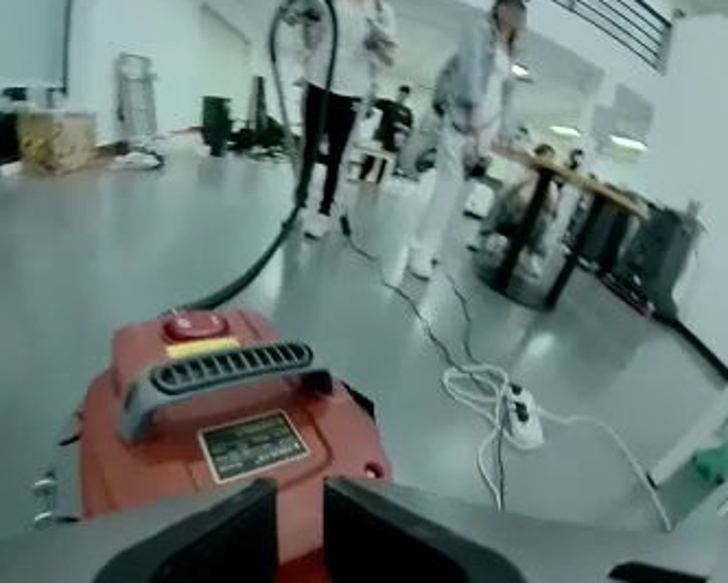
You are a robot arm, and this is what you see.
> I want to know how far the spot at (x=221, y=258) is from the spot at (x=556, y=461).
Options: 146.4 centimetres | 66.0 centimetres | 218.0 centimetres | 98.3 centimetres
146.4 centimetres
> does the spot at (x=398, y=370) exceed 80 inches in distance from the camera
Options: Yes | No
No
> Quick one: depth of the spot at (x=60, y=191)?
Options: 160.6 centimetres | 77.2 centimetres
160.6 centimetres
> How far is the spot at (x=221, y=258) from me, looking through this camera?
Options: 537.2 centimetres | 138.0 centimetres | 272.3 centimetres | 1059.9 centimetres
138.0 centimetres
